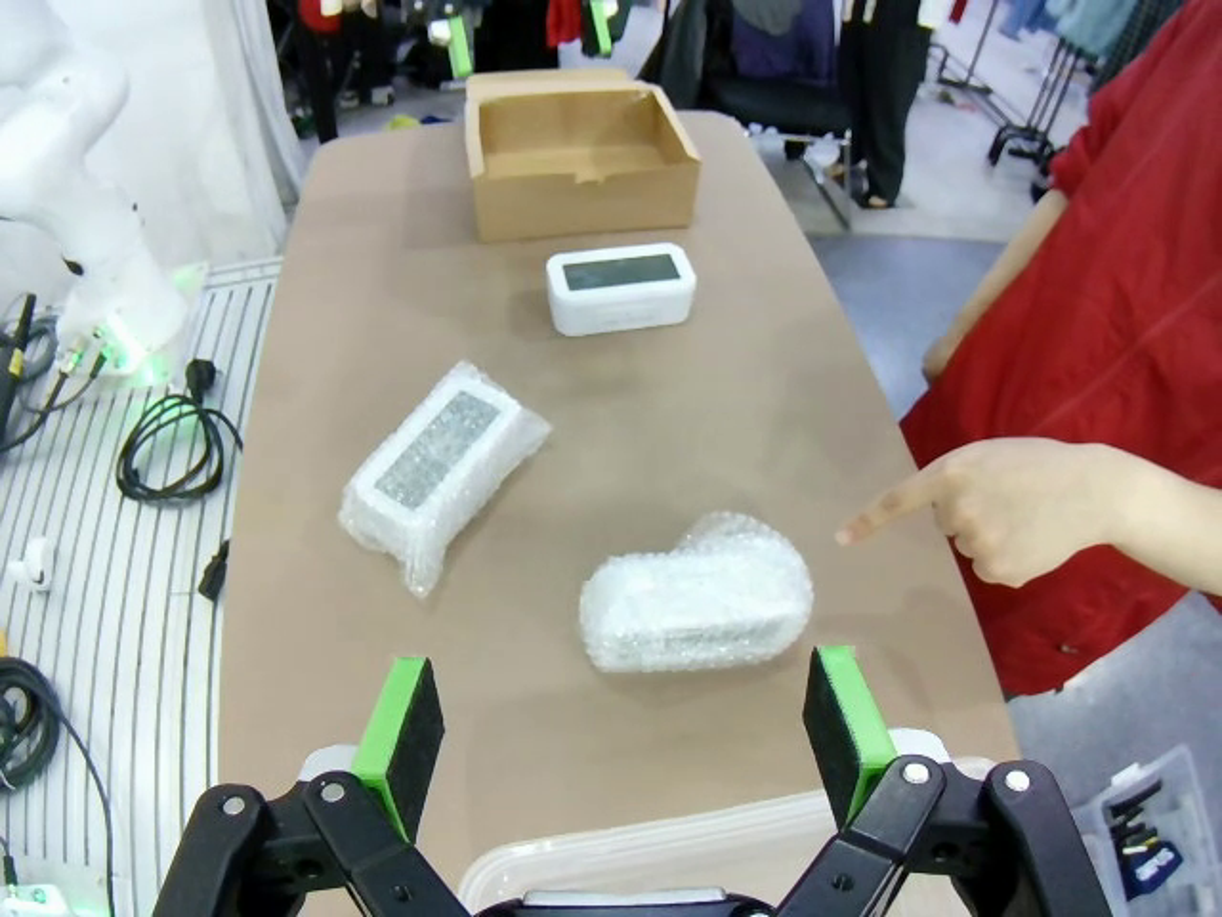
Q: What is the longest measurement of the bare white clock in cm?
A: roughly 13.9 centimeters
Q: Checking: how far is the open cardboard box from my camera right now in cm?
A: roughly 82.7 centimeters
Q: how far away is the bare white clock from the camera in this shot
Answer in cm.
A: roughly 62.7 centimeters
